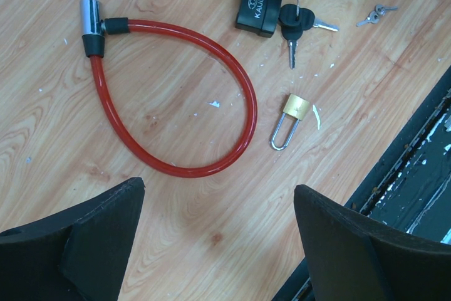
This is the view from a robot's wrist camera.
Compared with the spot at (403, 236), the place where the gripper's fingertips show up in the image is higher.
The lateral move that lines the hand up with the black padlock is 4.2 centimetres right.
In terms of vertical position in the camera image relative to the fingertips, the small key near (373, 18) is further up.
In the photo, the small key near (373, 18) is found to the right of the gripper.
